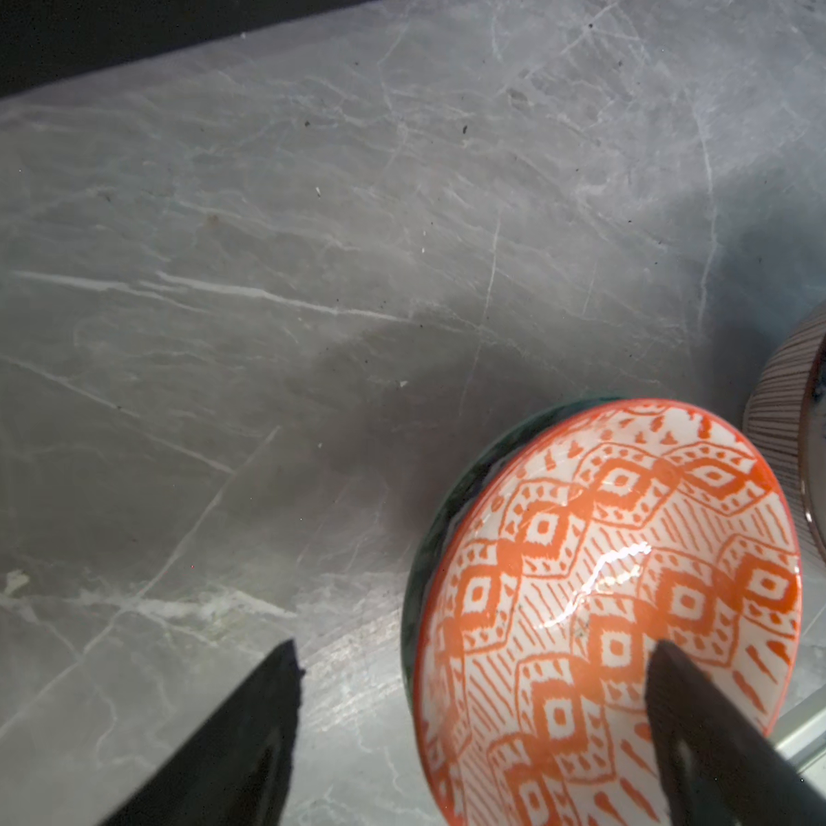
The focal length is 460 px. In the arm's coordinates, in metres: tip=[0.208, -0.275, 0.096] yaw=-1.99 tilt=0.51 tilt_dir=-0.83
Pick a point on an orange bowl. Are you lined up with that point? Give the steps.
Orange bowl: at (623, 543)
Where the gripper would land: (423, 548)
Offset right in the picture ≈ 0.052 m
Offset up in the picture ≈ 0.013 m
Picture right, in the arm's axes = (cos(yaw), sin(yaw)) = (cos(-1.99), sin(-1.99)) = (-0.407, -0.913)
Picture up, in the arm's axes = (-sin(yaw), cos(yaw)) = (0.913, -0.407)
Move = offset right × picture right + offset up × picture up = 0.052 × (-0.407, -0.913) + 0.013 × (0.913, -0.407) = (-0.009, -0.053) m
New position = tip + move = (0.208, -0.275) + (-0.009, -0.053) = (0.199, -0.328) m
Length of the move = √((-0.009)² + (-0.053)²) = 0.054 m
Lined up (within 0.02 m)? 0.054 ≥ 0.02, so no
